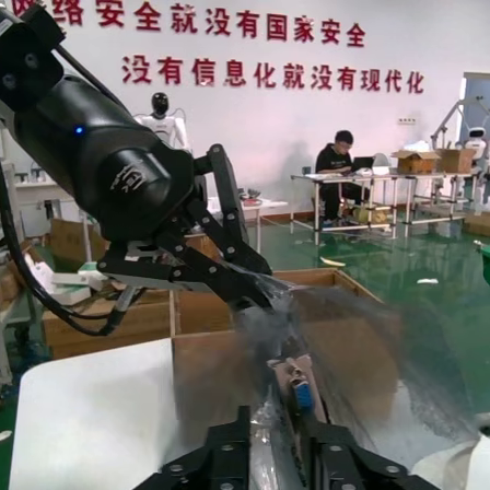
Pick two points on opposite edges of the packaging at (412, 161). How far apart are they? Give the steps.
Physical size ≈ 38.5 cm
Edges: (398, 161), (435, 161)
Size in the image = 435 − 398 = 37 px
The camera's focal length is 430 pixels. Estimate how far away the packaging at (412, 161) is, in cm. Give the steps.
Depth = focal length × physical size / size in the image = 430 × 38.5 / 37 = 447.4 cm
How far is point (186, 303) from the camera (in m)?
0.82
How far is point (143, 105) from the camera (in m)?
4.63
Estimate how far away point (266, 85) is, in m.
4.96
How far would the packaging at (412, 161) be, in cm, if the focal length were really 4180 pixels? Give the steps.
Depth = focal length × physical size / size in the image = 4180 × 38.5 / 37 = 4349.5 cm
